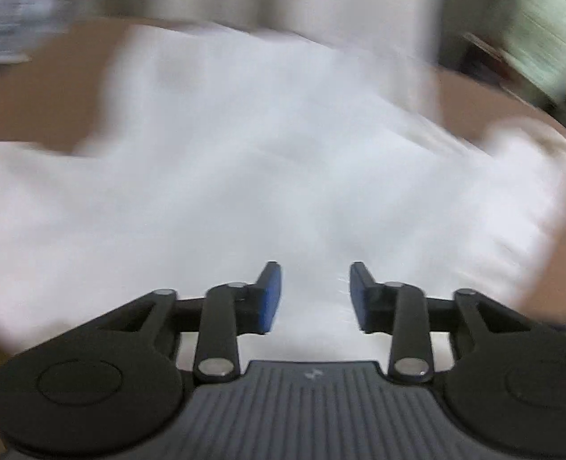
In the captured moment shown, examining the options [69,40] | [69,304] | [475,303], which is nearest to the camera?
[475,303]

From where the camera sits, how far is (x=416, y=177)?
38.1cm

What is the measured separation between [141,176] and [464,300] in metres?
0.31

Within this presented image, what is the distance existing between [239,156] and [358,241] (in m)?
0.16

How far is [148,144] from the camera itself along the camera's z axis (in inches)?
13.54

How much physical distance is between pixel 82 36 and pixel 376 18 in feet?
2.45

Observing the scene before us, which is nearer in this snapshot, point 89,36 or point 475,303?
point 475,303

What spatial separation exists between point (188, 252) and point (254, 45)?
33.4cm

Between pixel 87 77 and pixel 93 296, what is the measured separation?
40.0cm

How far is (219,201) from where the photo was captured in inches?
12.36

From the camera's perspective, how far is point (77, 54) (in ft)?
1.60

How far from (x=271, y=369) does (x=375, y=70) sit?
506 millimetres

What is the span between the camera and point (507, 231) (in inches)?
13.57

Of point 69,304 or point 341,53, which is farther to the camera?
point 341,53

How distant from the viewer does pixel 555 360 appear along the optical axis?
51mm

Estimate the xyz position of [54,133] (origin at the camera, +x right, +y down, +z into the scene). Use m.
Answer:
(-0.298, -0.116, 0.342)

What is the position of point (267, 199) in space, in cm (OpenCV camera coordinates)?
(-1.6, -3.0, 32.7)

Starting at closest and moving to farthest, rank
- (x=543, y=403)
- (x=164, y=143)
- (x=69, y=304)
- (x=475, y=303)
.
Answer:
1. (x=543, y=403)
2. (x=475, y=303)
3. (x=69, y=304)
4. (x=164, y=143)

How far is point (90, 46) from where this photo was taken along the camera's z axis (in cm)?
51.4

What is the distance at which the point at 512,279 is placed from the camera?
30.8cm

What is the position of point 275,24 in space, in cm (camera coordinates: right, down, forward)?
(-2.9, -53.7, 76.0)

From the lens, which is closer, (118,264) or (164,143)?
(118,264)

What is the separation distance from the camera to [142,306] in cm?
8.6
